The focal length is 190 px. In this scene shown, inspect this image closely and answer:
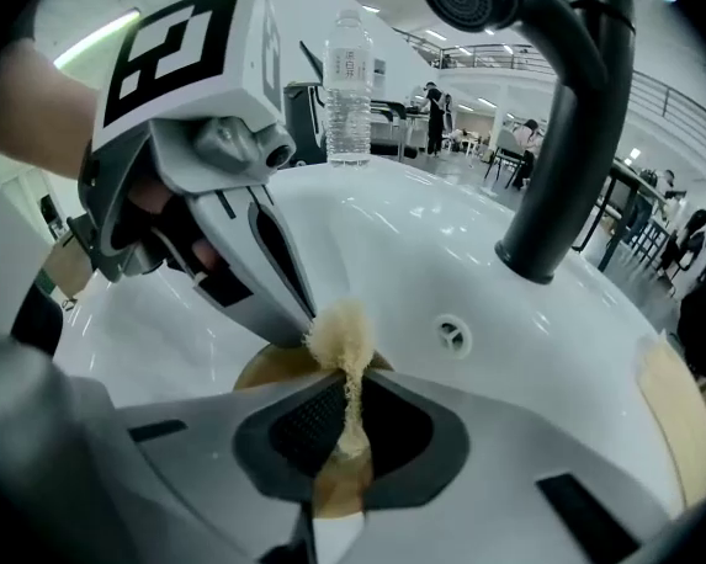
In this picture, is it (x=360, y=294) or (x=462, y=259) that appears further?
(x=360, y=294)

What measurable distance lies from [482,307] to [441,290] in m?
0.027

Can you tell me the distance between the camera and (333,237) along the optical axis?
7.94 inches

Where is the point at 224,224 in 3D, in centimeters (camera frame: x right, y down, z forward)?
(-5.1, -2.2, 6.4)

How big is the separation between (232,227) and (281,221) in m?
0.065

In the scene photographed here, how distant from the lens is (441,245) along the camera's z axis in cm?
12.4

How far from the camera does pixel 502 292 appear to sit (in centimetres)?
8.8

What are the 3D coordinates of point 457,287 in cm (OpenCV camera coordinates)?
(6.4, 0.4, 10.4)

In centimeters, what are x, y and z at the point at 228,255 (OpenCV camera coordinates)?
(-4.9, -1.0, 6.5)

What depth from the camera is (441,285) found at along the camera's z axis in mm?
112

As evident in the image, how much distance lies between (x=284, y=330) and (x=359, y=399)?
5.8cm

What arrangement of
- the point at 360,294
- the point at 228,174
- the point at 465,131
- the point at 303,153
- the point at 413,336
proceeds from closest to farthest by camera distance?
the point at 228,174 < the point at 413,336 < the point at 360,294 < the point at 303,153 < the point at 465,131

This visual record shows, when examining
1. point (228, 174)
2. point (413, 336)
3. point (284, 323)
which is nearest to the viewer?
point (228, 174)

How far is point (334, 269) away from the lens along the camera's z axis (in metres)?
0.208

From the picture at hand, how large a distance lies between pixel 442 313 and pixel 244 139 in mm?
140

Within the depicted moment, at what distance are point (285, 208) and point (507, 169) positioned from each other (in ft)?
11.975

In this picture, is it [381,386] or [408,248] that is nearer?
[381,386]

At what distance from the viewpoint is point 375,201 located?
17.4cm

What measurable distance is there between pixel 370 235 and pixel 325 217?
0.209 ft

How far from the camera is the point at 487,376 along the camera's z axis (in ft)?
0.261

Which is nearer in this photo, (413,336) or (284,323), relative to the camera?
(284,323)

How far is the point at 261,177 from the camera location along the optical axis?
102 mm

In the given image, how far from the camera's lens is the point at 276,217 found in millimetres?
122
